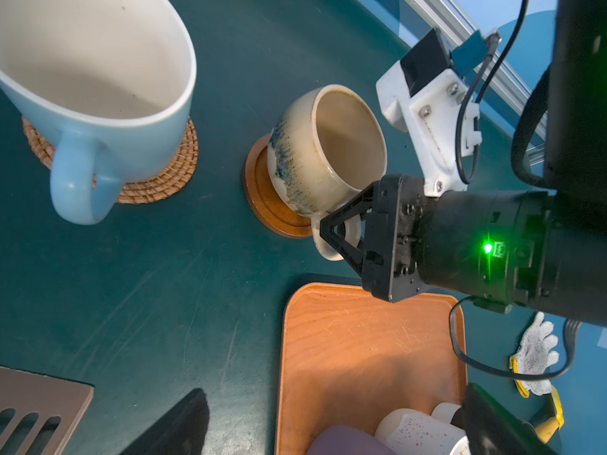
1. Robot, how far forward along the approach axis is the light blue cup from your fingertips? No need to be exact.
Around 0.13m
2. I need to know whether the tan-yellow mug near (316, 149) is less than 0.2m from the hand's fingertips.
Yes
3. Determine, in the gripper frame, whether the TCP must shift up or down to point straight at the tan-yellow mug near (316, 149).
Up
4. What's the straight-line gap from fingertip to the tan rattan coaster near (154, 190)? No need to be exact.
Around 0.20m
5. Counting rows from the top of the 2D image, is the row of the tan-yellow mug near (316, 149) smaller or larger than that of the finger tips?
Smaller
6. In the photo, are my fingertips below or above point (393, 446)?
Above
